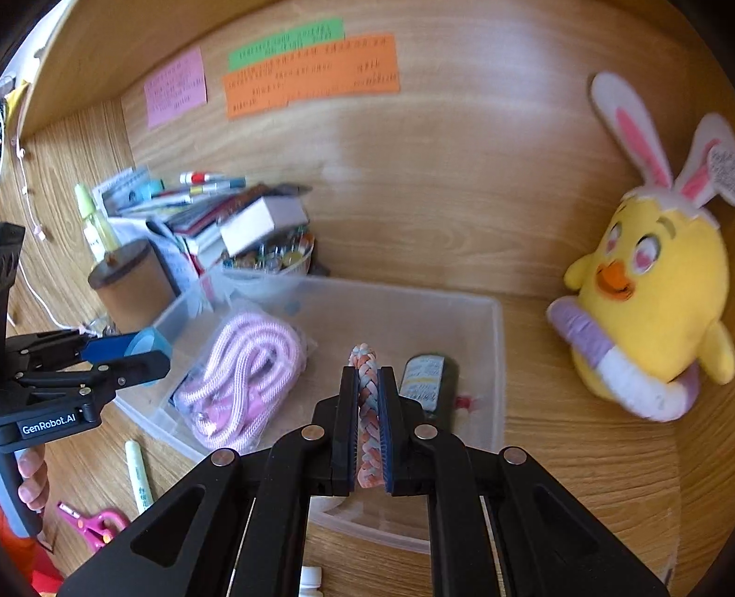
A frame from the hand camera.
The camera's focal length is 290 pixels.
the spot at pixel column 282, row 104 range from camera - 24.9 centimetres
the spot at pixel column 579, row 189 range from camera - 20.8 centimetres
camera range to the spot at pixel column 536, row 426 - 17.9 centimetres
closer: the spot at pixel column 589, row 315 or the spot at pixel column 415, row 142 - the spot at pixel column 589, row 315
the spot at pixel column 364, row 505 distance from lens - 15.2 centimetres
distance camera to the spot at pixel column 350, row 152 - 26.8 centimetres
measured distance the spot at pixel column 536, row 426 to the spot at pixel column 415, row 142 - 26.8 centimetres
